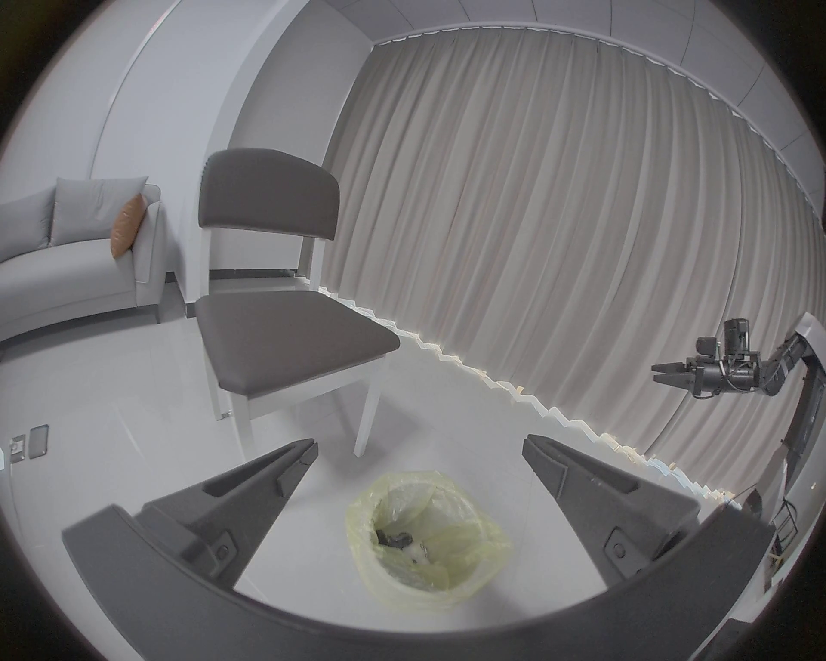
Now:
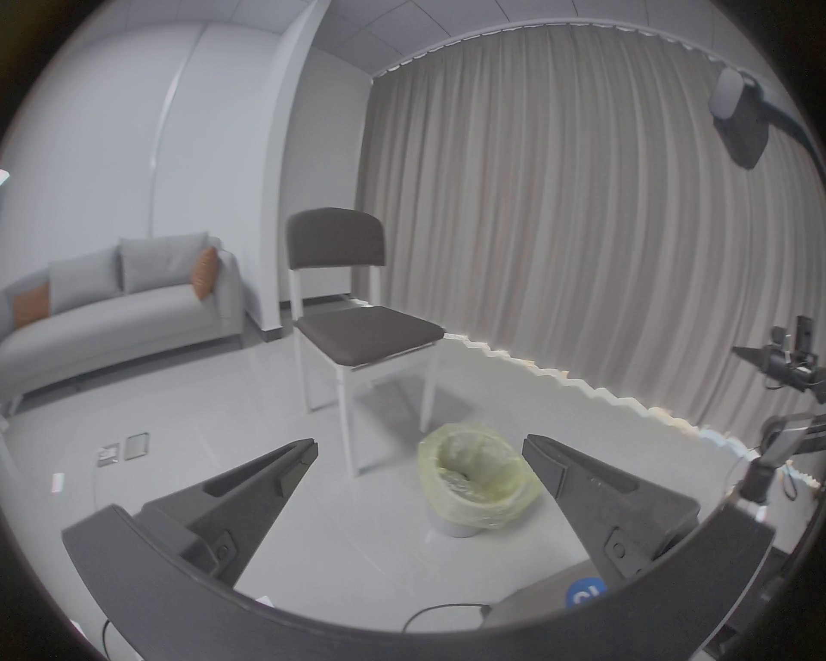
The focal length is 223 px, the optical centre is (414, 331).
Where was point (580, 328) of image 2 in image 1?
[543, 345]
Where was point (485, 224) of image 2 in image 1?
[460, 217]
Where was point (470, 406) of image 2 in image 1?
[417, 423]
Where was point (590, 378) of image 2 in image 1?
[544, 397]
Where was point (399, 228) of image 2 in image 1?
[364, 205]
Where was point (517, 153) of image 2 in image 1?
[510, 149]
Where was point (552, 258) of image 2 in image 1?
[525, 267]
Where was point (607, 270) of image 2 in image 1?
[582, 290]
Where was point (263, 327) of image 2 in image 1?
[186, 298]
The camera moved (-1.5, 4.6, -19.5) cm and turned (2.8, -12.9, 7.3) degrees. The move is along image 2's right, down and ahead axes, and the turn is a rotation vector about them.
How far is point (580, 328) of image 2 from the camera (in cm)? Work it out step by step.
Match in image 1: (543, 345)
Lens distortion: too large to triangulate
Estimated depth ~ 122.6 cm
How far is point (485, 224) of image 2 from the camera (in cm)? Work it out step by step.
Match in image 1: (460, 217)
Lens distortion: too large to triangulate
Estimated depth ~ 152.0 cm
